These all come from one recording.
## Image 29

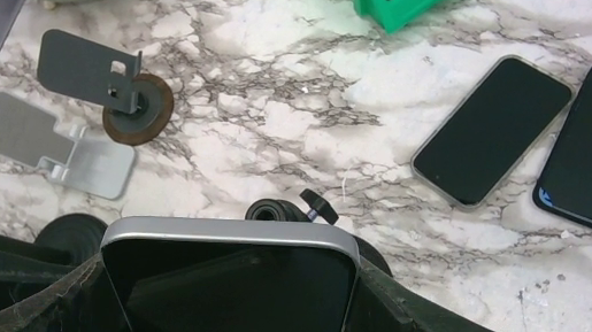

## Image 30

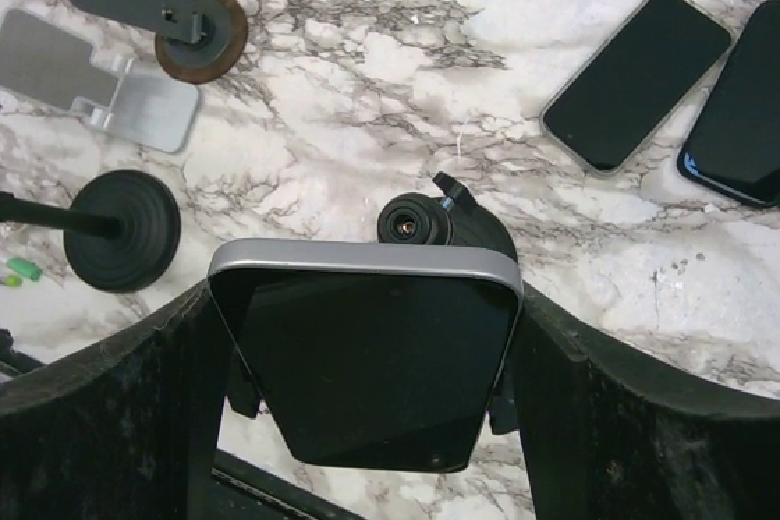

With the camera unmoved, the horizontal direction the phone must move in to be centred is left.
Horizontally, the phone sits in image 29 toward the right.
